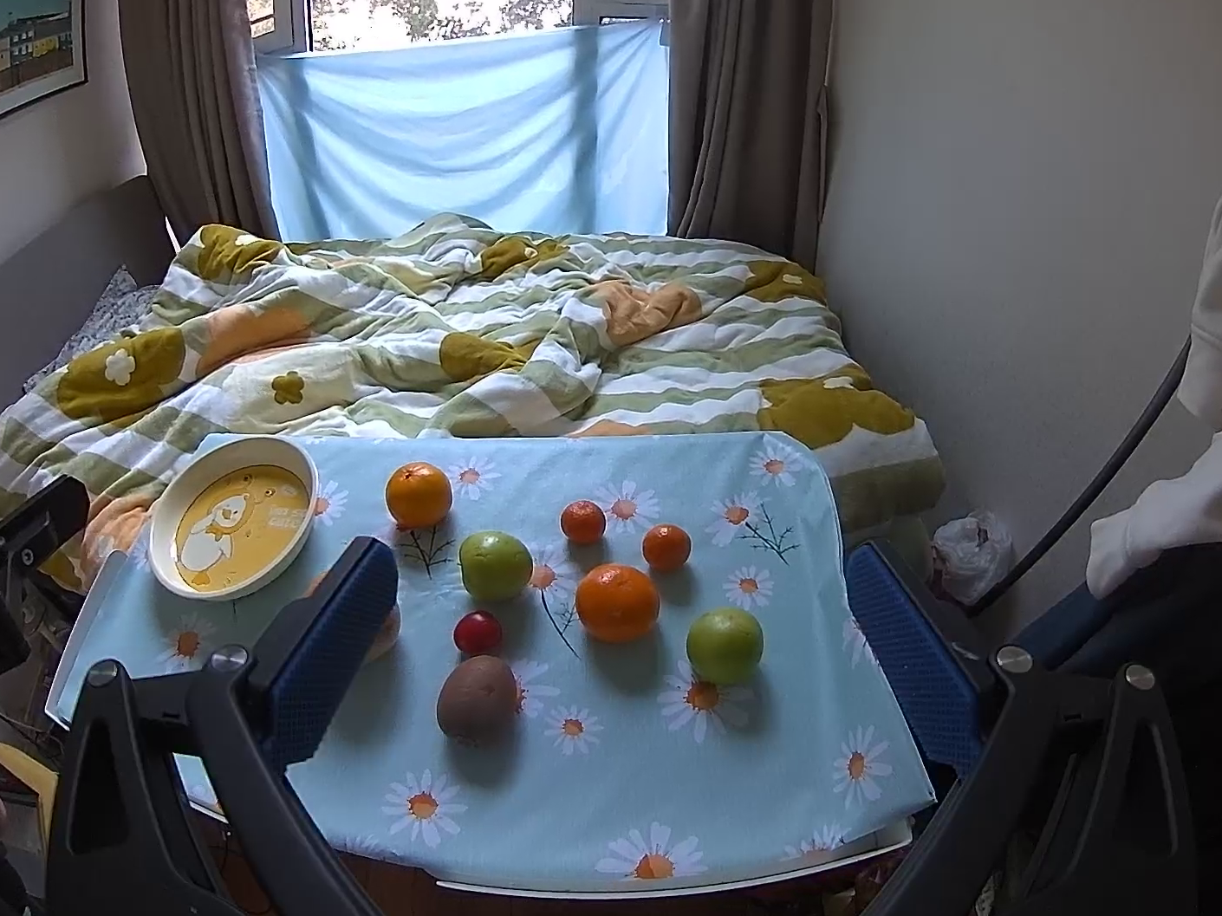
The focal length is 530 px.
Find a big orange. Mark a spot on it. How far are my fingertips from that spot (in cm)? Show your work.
Where the fingertips would meet: pixel (623, 541), depth ≈ 12.9 cm
Big orange: pixel (615, 601), depth ≈ 33.7 cm
Ahead = object depth - fingertip depth = 33.7 - 12.9 = 20.8 cm
Right of the fingertips ≈ -0.3 cm
Down from the fingertips ≈ 10.1 cm
Straight-line distance = sqrt(ahead^2 + right^2 + down^2) = sqrt(20.8^2 + (-0.3)^2 + 10.1^2) = 23.1 cm
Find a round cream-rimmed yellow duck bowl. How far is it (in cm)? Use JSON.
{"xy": [235, 515], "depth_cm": 41.2}
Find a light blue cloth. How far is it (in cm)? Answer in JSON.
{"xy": [533, 132], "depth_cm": 146.3}
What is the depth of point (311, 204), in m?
1.50
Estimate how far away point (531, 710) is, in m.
0.31
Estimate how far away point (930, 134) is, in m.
0.82
